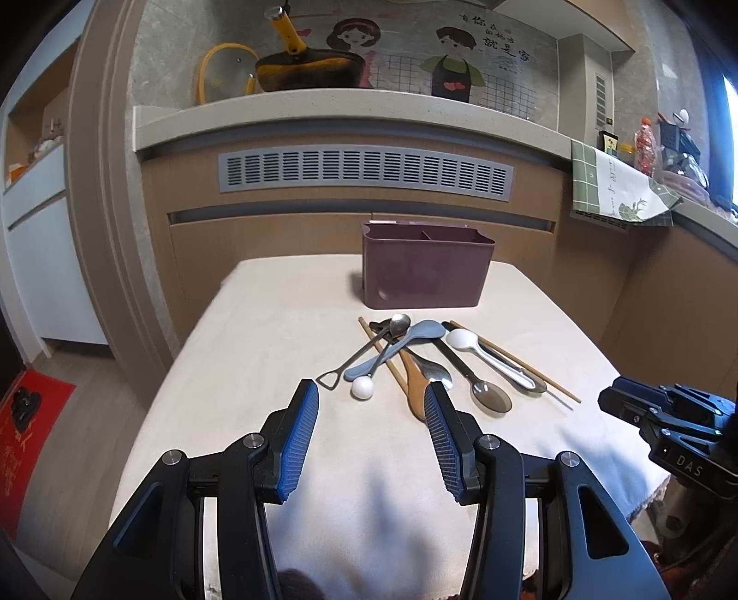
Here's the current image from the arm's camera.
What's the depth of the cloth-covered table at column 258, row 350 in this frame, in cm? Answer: ~31.3 cm
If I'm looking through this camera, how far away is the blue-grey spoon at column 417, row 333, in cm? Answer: ~33.1 cm
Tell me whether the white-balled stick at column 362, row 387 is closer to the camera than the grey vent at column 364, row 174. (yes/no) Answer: yes
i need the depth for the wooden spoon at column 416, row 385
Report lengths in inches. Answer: ~10.6 in
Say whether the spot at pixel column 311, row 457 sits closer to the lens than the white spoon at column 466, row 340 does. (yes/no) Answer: yes
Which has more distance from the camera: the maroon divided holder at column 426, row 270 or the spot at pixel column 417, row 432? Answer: the maroon divided holder at column 426, row 270
